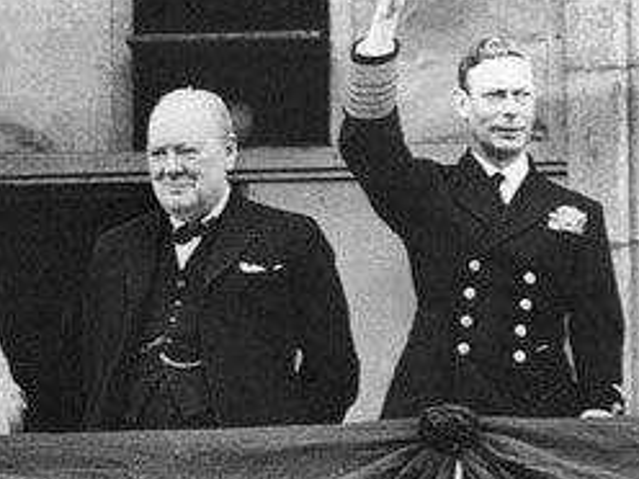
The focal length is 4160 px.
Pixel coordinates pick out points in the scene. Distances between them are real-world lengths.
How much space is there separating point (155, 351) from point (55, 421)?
2.14 m

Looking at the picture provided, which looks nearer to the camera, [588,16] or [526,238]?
[526,238]

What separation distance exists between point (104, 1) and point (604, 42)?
1983mm

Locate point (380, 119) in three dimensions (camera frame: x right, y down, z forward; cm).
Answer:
(19, -39, 1341)

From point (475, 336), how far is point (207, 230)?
0.96 meters

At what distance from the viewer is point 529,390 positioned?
44.5 feet

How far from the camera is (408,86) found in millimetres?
16238

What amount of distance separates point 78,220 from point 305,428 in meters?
3.34

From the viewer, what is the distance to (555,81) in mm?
16166

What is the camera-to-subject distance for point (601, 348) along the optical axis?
44.7 feet

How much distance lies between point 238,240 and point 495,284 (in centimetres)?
86

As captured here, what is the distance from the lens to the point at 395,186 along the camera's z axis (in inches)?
535

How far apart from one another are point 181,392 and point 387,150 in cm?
105

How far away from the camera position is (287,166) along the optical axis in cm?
1617

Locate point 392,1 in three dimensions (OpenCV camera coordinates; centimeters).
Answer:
(23, -75, 1312)

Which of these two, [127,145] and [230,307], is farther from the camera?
[127,145]

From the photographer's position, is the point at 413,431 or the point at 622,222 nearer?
the point at 413,431

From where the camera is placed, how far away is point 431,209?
44.8 feet

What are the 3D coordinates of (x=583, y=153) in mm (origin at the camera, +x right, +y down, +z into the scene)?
(1008, -329, 15963)

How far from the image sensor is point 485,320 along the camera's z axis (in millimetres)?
13607

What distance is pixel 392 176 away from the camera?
44.5 ft
